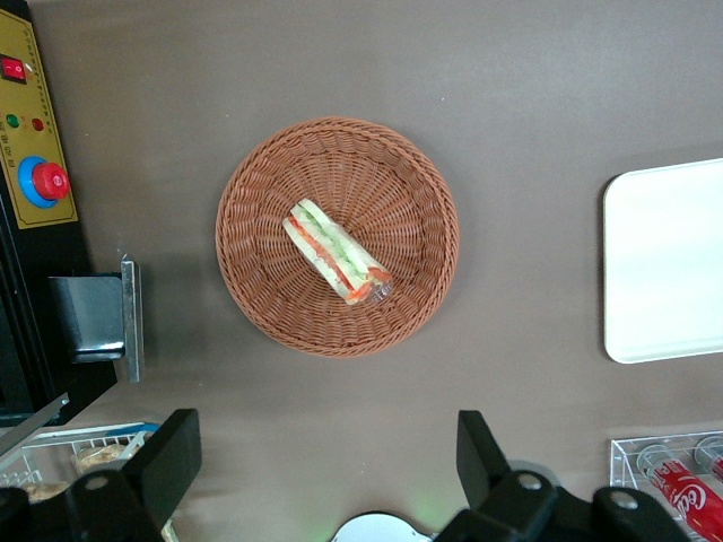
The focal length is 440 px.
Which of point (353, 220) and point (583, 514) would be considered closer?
point (583, 514)

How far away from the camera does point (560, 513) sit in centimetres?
9.9

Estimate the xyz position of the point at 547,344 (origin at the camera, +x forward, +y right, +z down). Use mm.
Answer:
(615, 257, 96)

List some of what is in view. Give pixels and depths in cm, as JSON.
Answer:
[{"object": "sandwich", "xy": [336, 250], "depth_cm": 48.7}, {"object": "tray", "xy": [665, 259], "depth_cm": 57.6}, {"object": "basket", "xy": [260, 203], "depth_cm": 55.7}]

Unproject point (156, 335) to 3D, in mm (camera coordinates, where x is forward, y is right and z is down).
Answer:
(624, -297, 84)

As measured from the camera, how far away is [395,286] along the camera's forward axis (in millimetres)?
581

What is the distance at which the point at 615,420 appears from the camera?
2.115ft

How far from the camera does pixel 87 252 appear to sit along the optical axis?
0.58 metres

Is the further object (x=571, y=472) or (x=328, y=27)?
(x=571, y=472)

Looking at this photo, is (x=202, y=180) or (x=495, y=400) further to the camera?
(x=495, y=400)

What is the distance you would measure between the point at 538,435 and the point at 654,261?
297 millimetres

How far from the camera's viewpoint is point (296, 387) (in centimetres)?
64.2

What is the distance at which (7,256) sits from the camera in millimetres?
448

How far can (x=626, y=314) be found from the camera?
597 millimetres

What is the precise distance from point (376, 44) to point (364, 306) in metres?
0.32

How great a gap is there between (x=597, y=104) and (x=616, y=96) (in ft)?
0.08

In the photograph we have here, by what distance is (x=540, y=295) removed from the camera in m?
0.60

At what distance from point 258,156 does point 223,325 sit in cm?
25.0
